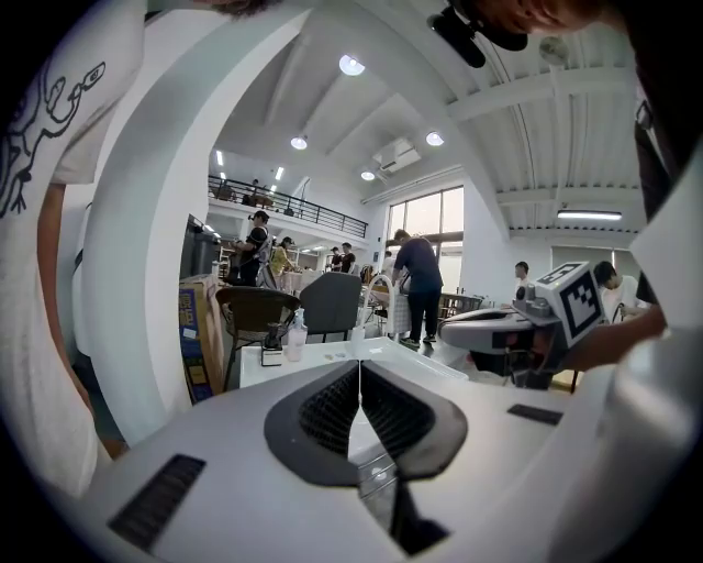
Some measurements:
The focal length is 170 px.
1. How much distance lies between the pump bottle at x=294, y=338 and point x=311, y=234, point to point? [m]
5.84 m
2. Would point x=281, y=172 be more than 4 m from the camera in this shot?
yes
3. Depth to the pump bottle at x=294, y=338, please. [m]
0.53 m
